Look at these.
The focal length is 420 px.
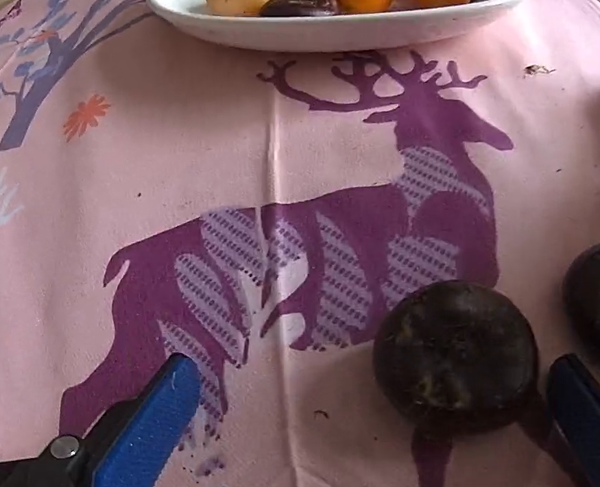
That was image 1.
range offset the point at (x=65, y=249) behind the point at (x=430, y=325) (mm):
59
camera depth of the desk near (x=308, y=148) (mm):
166
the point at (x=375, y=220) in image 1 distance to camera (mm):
142
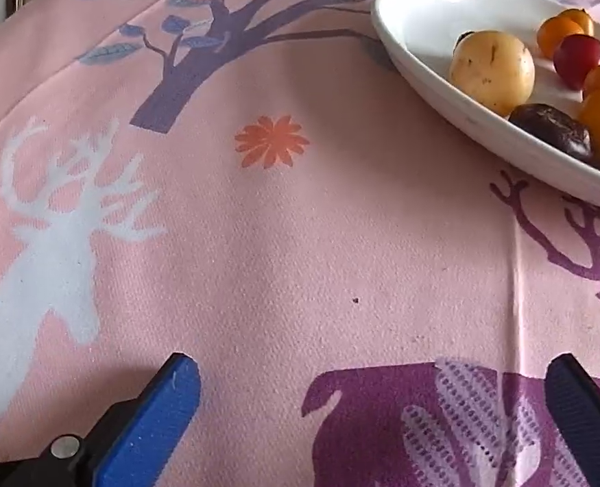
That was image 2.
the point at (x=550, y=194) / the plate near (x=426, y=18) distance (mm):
152
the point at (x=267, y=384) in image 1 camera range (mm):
116
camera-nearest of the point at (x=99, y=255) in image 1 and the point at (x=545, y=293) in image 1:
point at (x=545, y=293) in image 1
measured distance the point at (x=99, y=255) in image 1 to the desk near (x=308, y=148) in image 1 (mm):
93
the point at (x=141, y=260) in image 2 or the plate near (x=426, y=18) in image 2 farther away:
plate near (x=426, y=18) in image 2
